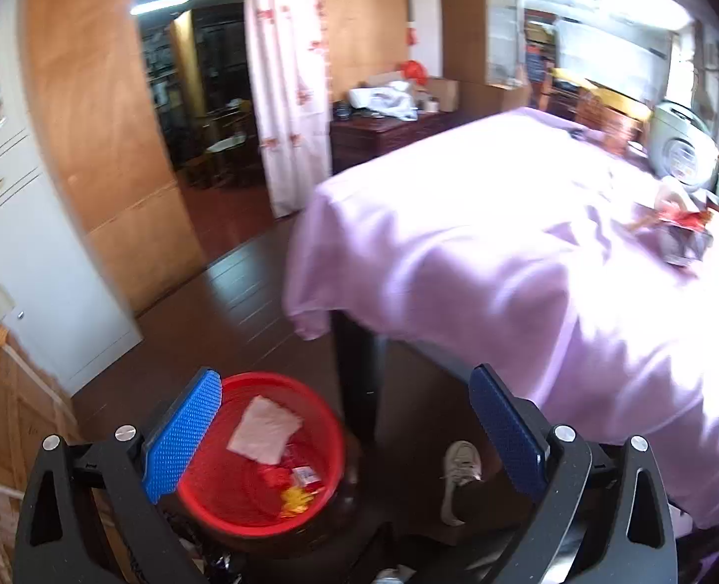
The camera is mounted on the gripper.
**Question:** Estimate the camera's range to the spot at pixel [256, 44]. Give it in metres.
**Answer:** It's about 1.203 metres away.

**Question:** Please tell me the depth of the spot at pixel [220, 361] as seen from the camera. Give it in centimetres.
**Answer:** I'd estimate 108.3 centimetres.

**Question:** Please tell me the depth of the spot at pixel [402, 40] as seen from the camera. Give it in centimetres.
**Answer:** Roughly 190.9 centimetres from the viewpoint.

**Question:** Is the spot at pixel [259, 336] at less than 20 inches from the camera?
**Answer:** no

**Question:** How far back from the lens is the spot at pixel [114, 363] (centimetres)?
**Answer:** That's 101.4 centimetres.

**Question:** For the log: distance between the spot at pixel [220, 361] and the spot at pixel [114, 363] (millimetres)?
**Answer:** It comes to 554 millimetres.

